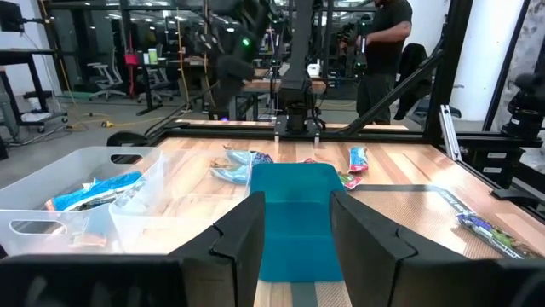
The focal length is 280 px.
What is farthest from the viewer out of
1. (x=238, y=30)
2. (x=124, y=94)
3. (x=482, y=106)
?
(x=124, y=94)

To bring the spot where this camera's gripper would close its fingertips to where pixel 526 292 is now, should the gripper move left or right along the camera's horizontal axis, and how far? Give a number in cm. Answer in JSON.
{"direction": "right", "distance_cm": 2.3}

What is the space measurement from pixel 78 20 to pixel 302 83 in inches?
175.04

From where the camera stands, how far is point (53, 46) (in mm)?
3599

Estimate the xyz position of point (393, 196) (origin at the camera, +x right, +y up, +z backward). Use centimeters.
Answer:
(20.7, -7.0, -47.8)

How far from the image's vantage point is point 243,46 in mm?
458

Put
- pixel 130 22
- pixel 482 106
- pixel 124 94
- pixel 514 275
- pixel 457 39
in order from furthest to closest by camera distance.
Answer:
pixel 124 94
pixel 130 22
pixel 482 106
pixel 457 39
pixel 514 275

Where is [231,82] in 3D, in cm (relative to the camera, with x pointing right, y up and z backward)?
(-7.5, 12.7, -47.4)

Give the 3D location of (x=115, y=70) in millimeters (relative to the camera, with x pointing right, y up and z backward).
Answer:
(-2314, 1248, -3972)

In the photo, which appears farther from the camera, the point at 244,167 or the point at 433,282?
the point at 244,167

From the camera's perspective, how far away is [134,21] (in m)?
3.615

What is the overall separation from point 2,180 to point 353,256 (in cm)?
282.3

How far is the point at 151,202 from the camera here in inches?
16.23

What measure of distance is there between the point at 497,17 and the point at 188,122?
11.425ft

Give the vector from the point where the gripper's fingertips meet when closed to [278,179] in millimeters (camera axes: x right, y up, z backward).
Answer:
(-3, -18, -332)

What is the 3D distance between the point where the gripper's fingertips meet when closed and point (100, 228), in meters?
0.283

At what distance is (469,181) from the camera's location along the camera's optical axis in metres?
0.534

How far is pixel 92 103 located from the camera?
419.7cm

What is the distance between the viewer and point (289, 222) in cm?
40.8

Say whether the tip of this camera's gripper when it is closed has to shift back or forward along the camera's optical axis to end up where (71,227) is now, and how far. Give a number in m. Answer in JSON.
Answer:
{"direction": "forward", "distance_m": 0.178}

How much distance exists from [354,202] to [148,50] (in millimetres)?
4094

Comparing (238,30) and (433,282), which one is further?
(238,30)

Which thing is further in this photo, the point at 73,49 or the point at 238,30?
the point at 73,49

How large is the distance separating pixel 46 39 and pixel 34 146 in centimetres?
176.0

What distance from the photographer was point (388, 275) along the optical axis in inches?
2.45

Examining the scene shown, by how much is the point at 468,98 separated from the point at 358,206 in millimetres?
3872

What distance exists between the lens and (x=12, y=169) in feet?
7.191
